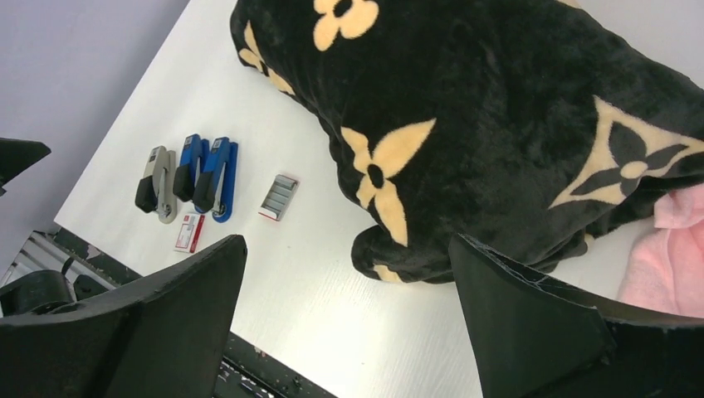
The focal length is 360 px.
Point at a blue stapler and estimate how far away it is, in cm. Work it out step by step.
Location: (213, 195)
Endpoints: (199, 177), (234, 181)
Apparent size = √((234 − 199)² + (181 − 177)²) = 35 px
Real size ≈ 5.9 cm
Distance from the camera = focal length × real size / apparent size = 360 × 5.9 / 35 = 60.7 cm
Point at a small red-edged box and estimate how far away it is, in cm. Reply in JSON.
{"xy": [192, 224], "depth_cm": 62.3}
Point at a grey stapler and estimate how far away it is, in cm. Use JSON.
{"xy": [154, 199], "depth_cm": 62.6}
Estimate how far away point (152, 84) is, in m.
0.810
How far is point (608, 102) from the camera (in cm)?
30.8
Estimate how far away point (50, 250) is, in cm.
73.0
